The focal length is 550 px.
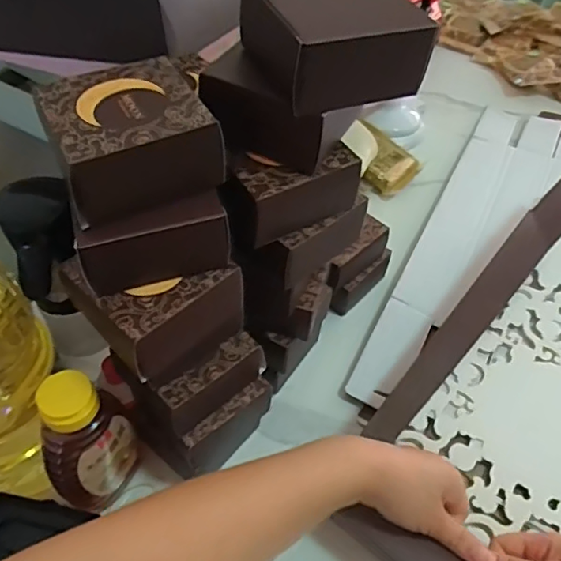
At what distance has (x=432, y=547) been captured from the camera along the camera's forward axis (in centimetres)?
42.6

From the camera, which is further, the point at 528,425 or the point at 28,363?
the point at 528,425

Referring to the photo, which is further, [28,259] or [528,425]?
[528,425]

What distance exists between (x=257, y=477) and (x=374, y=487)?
0.10m

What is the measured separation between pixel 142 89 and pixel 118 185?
6.1cm

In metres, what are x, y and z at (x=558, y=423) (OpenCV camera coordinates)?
(0.264, 0.136, 0.522)

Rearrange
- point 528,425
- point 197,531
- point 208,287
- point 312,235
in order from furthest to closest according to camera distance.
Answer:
1. point 528,425
2. point 312,235
3. point 208,287
4. point 197,531

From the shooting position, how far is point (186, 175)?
1.131 ft

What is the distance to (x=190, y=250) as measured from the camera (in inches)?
14.73

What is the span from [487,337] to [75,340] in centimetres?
42.5

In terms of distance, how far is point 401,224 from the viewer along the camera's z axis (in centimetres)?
73.2

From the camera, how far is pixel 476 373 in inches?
22.14

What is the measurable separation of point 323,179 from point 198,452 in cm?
27.1

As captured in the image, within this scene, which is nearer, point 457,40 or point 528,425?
point 528,425

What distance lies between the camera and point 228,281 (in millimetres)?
366

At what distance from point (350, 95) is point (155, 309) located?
17.5 centimetres

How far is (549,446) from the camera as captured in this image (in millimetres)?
509

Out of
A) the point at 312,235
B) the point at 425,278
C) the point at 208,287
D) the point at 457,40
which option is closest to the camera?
the point at 208,287

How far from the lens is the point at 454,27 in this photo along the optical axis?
3.464 ft

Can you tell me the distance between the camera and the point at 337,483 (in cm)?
36.8

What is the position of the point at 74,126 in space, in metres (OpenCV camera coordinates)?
(-0.115, -0.086, 0.305)

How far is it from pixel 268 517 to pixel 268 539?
0.049 ft

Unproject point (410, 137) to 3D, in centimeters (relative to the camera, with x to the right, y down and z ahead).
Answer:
(19.6, -21.6, 82.7)
